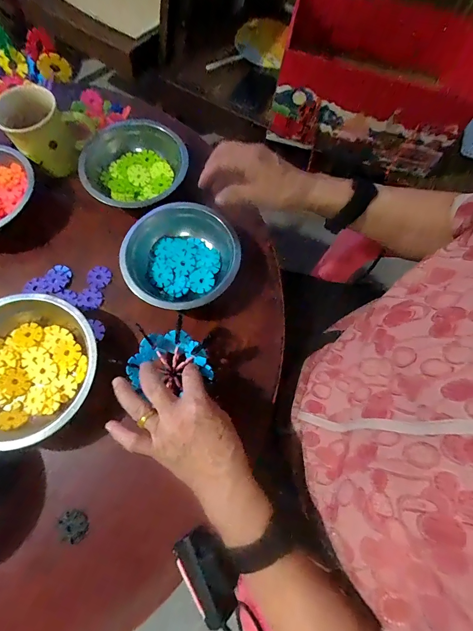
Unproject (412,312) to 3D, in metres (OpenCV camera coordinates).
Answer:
(0.140, -0.002, 0.263)

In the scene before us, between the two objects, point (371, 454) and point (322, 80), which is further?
point (322, 80)

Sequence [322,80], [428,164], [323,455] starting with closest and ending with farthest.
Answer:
[323,455], [322,80], [428,164]

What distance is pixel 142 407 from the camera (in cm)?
31.4

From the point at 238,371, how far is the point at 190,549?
0.185 m

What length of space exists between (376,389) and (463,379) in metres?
0.076

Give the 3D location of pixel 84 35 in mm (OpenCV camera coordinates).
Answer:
(-401, -741, 873)

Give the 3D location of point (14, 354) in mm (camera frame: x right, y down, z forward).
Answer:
(-262, 45, 393)

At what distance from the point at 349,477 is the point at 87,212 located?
0.460 meters

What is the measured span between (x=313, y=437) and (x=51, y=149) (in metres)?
0.491

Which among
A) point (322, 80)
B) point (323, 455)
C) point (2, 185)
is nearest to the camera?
point (323, 455)

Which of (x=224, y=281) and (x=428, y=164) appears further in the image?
(x=428, y=164)

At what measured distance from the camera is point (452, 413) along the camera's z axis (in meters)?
0.194

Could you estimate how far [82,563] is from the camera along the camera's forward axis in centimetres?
33.7

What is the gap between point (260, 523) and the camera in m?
0.274

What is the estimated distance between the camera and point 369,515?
223 millimetres

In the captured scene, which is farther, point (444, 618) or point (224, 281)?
point (224, 281)

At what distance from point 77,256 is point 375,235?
1.294 ft

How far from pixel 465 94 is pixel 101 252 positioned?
0.816 meters

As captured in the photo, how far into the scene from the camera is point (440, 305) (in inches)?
9.73

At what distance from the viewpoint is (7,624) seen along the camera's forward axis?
319mm

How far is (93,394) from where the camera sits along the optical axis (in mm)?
393

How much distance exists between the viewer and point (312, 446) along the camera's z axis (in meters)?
0.318
